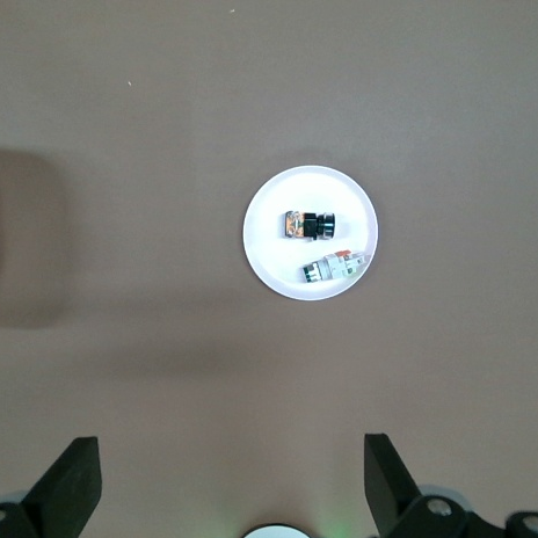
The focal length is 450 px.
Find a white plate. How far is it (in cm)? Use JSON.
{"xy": [303, 188], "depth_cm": 61.9}
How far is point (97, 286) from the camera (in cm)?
65.1
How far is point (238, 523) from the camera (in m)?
0.70
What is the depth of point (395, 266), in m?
0.64
